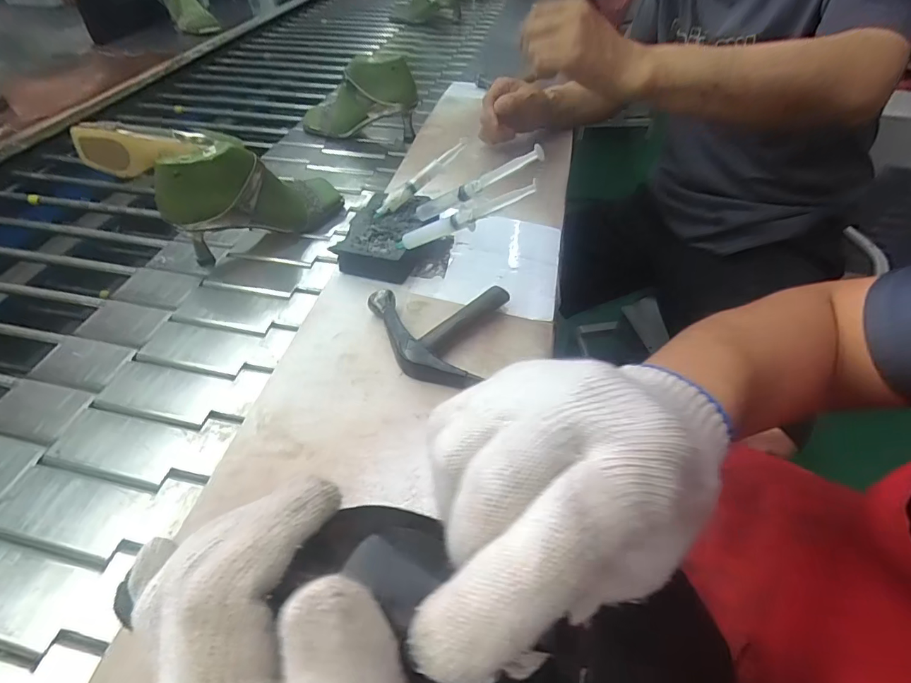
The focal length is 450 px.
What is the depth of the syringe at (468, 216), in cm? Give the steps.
Endpoints: (400, 243), (536, 186)
Real span ≈ 14.6 cm
Span in the image = sqrt((536 - 400)^2 + (243 - 186)^2) = 147 px
Depth = focal length * real span / span in the image = 450 * 14.6 / 147 = 44.7 cm
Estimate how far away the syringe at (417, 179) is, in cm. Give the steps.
Endpoints: (375, 215), (465, 144)
Real span ≈ 13.7 cm
Span in the image = sqrt((465 - 375)^2 + (215 - 144)^2) = 115 px
Depth = focal length * real span / span in the image = 450 * 13.7 / 115 = 53.6 cm
